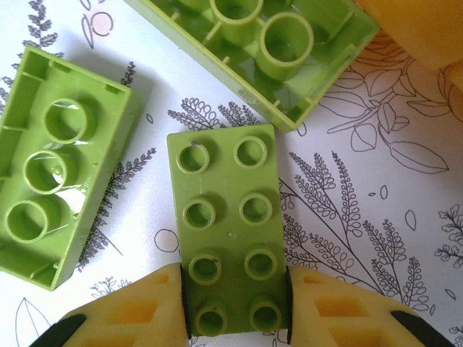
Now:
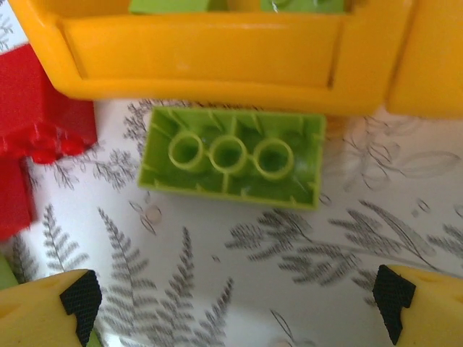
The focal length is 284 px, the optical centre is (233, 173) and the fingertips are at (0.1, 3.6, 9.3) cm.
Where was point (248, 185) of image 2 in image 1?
[235, 58]
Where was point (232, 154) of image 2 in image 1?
[238, 9]
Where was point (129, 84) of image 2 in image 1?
out of view
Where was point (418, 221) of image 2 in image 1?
[368, 202]
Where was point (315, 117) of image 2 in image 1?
[367, 24]
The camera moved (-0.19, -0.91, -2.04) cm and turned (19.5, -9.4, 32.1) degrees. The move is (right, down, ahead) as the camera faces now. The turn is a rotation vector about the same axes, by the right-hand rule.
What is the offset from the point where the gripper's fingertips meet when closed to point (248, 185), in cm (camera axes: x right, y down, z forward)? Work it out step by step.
In image 1: (235, 58)
Lens distortion: small
With the camera's turn undone = (235, 58) rotated by (-19.5, 9.4, -32.1) degrees = (246, 159)
Shift in y = 159 - 185 = -26 px
Pixels from centre = 159 - 173 = -14 px
Depth = (focal length · move down - pixels from centre · move ahead) / shift = (284 · (-0.91) - (-14) · (-2.04)) / (-26) = (-258.44 - 28.56) / (-26) = -287 / (-26) = 11.0 cm
Right of the camera = (x - centre x) · depth / focal length = (248 - 233) · 11.0 / 284 = 0.6 cm
Down from the camera = (y - centre y) · depth / focal length = (185 - 173) · 11.0 / 284 = 0.5 cm
From the fingertips = (right, down, depth) - fingertips = (0.6, 0.5, 11.0) - (0.1, 3.6, 9.3) = (0.5, -3.1, 1.7) cm
Between the fingers? no
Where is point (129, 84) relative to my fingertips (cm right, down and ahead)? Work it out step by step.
In image 1: out of view, so can't triangulate
Depth by eye ≈ 9.9 cm
Right of the camera = (x - centre x) · depth / focal length = (129 - 233) · 9.9 / 284 = -3.6 cm
Down from the camera = (y - centre y) · depth / focal length = (84 - 173) · 9.9 / 284 = -3.1 cm
From the fingertips = (right, down, depth) - fingertips = (-3.6, -3.1, 9.9) - (0.1, 3.6, 9.3) = (-3.7, -6.7, 0.6) cm
Between the fingers? no
